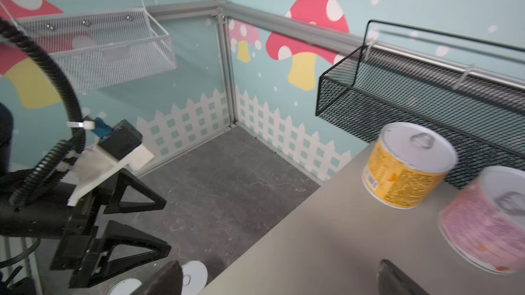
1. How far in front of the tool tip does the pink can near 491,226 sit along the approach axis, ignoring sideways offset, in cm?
Roughly 6.5 centimeters ahead of the tips.
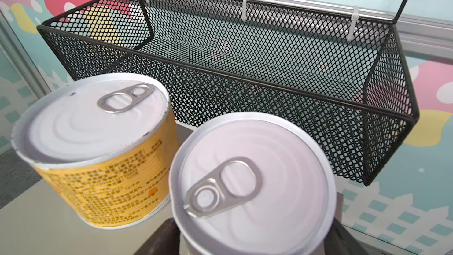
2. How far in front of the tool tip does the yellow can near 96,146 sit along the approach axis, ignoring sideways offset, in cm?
Roughly 2.3 centimeters ahead of the tips.
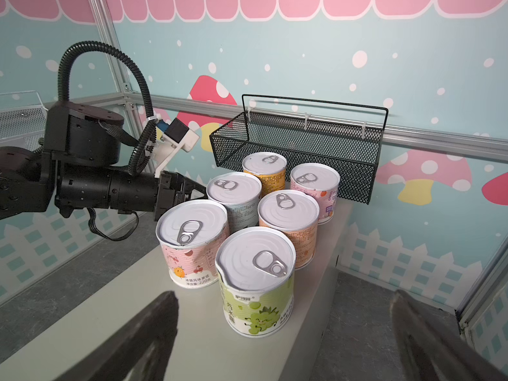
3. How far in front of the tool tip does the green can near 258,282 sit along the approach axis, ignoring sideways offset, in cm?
Roughly 6.7 centimeters ahead of the tips.
